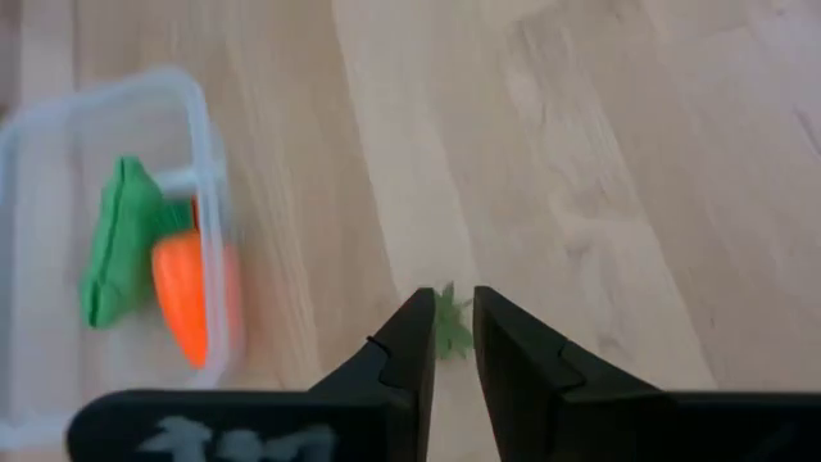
Input: Let me know the length of the carrot seen at (177,250). Round it.
Output: 6 centimetres.
